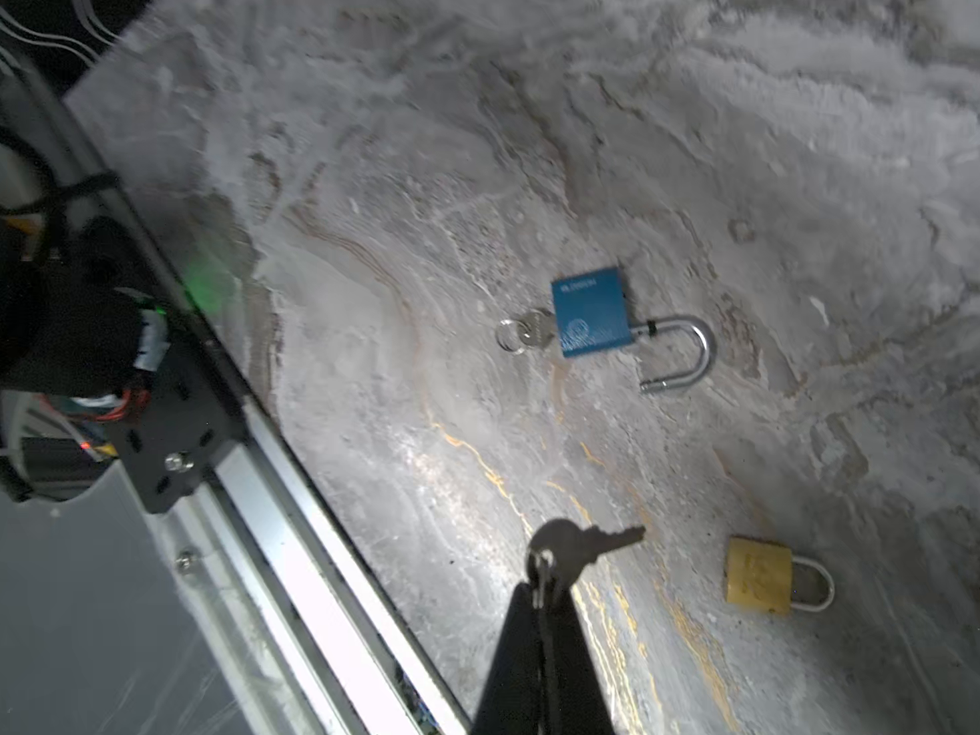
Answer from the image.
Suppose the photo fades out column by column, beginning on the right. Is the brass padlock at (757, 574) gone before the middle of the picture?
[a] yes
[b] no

a

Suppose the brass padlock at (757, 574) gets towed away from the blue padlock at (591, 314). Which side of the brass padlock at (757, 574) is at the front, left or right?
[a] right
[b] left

a

